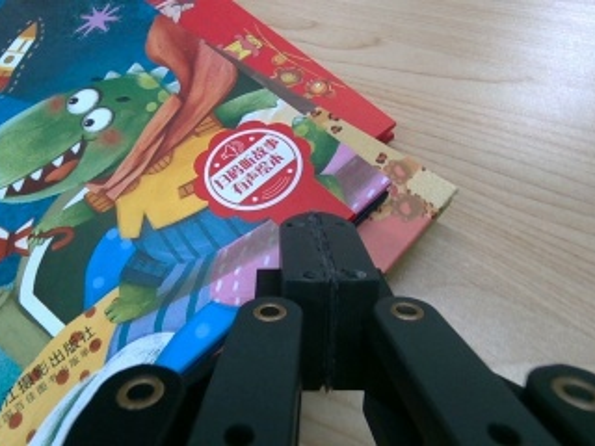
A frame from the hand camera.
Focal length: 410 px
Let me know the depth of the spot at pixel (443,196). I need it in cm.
12.9 cm

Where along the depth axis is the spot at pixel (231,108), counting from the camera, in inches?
5.9 in

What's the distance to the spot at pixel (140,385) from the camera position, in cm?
5.4 cm

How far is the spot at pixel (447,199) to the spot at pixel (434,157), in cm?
3.2 cm

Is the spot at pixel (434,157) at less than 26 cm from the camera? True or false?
True

